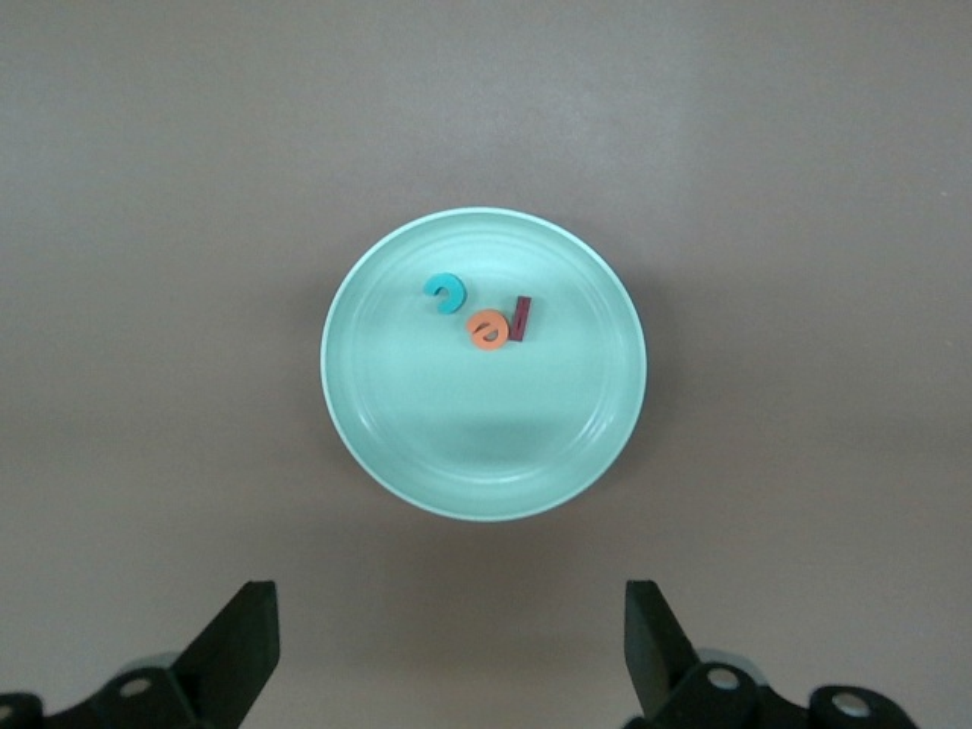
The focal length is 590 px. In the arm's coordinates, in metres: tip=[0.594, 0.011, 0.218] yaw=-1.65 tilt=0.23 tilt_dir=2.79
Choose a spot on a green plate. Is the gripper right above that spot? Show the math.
Green plate: at (488, 439)
Going straight down, the gripper lands at: (495, 364)
Gap right in the image ≈ -0.005 m
Gap up in the image ≈ -0.051 m
Image right, in the arm's axes = (cos(yaw), sin(yaw)) = (cos(-1.65), sin(-1.65)) = (-0.079, -0.997)
Image up, in the arm's axes = (-sin(yaw), cos(yaw)) = (0.997, -0.079)
Move = gap right × image right + gap up × image up = -0.005 × (-0.079, -0.997) + (-0.051) × (0.997, -0.079) = (-0.050, 0.009) m
Target = tip + move = (0.594, 0.011) + (-0.050, 0.009) = (0.544, 0.020) m
Distance to move = √((-0.050)² + 0.009²) = 0.051 m
Lined up (within 0.02 m)? 0.051 ≥ 0.02, so no
